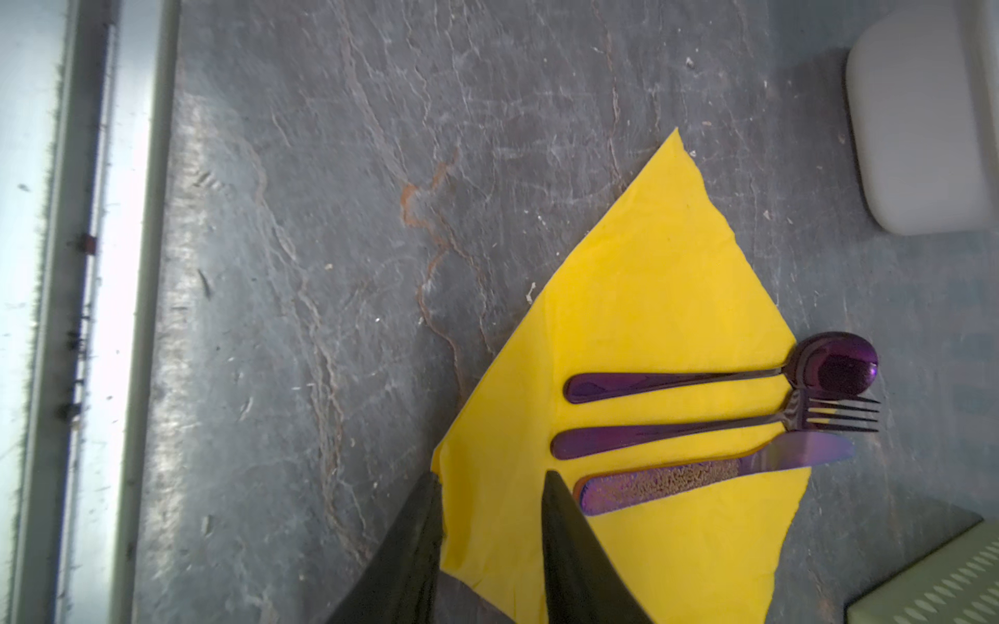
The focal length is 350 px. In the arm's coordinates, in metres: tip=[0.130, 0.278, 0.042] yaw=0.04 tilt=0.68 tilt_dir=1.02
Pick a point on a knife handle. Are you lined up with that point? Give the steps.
Knife handle: pixel (648, 486)
Spot straight below the gripper: (452, 460)
Gap right in the picture ~ 0.091 m
Gap up in the picture ~ -0.024 m
Picture right, in the arm's axes = (cos(yaw), sin(yaw)) = (cos(0.04), sin(0.04)) = (0.999, 0.040)
Picture up, in the arm's axes = (-sin(yaw), cos(yaw)) = (-0.040, 0.999)
Move = gap right * picture right + gap up * picture up = 0.091 * (0.999, 0.040) + (-0.024) * (-0.040, 0.999) = (0.092, -0.020) m
New position = tip + move = (0.130, 0.278) + (0.092, -0.020) = (0.222, 0.258) m
Distance to move = sqrt(0.092**2 + (-0.020)**2) = 0.094 m
Lined up (within 0.02 m)? 0.094 >= 0.02, so no
